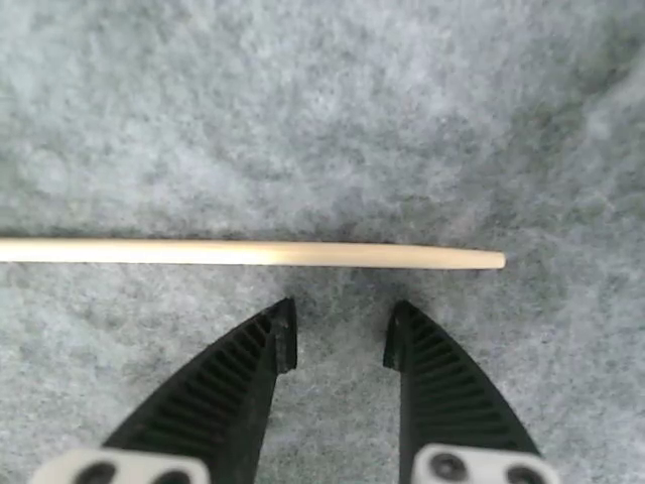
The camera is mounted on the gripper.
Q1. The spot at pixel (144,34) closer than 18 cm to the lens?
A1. Yep.

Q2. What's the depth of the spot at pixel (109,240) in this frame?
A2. Approximately 11.2 cm.

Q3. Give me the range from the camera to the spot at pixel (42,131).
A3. Its depth is about 10.3 cm.

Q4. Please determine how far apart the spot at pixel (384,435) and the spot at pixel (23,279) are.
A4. roughly 10.7 cm

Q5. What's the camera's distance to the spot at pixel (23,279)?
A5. It's roughly 11.8 cm from the lens.

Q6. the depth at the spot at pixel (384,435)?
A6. I'd estimate 13.4 cm.

